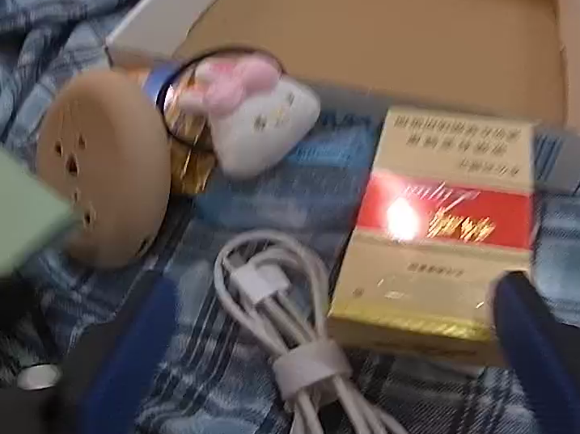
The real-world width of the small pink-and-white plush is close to four centimetres.
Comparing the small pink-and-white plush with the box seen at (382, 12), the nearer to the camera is the small pink-and-white plush.
